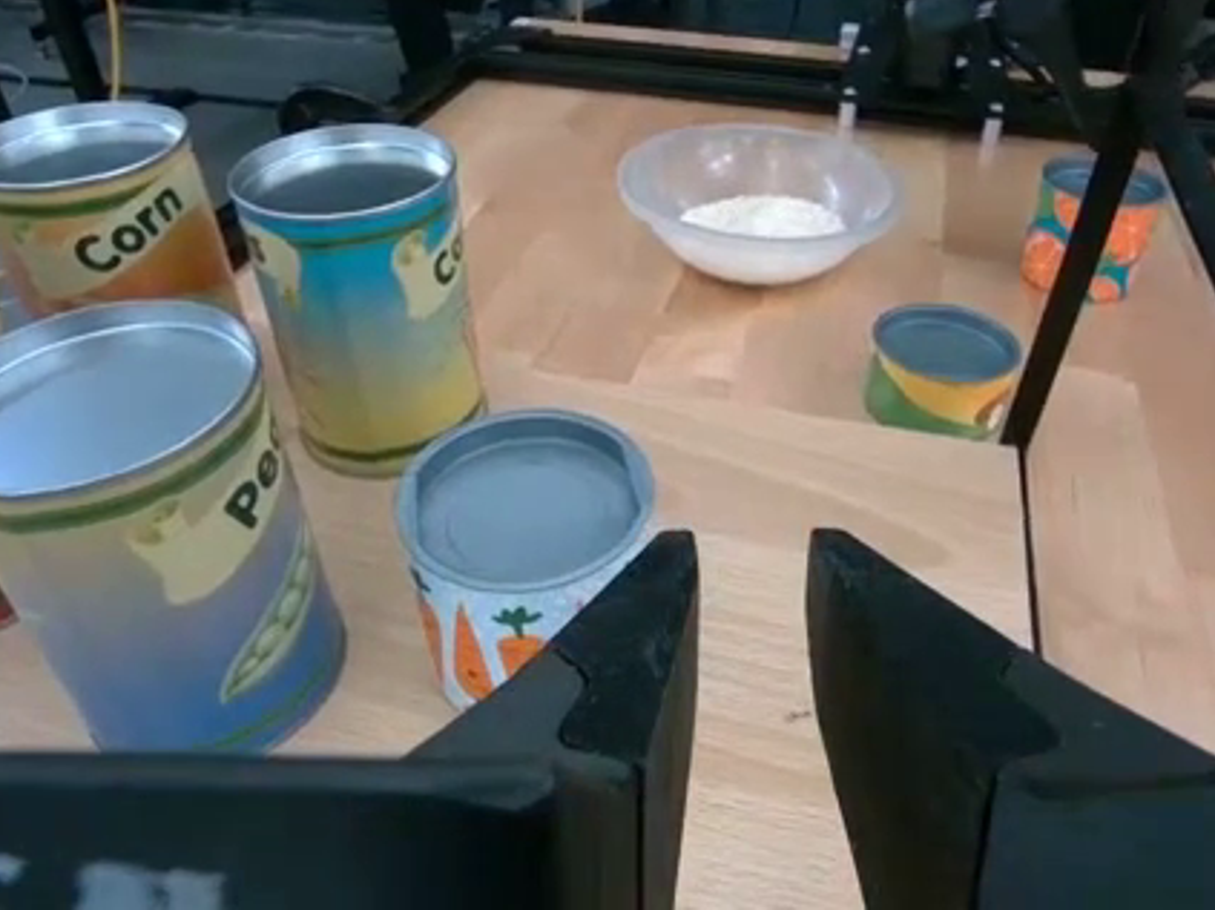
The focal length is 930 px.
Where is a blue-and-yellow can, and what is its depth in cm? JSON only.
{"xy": [343, 190], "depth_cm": 28.5}
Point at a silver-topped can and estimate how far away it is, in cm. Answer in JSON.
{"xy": [93, 440], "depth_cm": 18.8}
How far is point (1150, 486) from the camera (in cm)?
38.4
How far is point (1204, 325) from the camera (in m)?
0.485
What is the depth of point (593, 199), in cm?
59.4
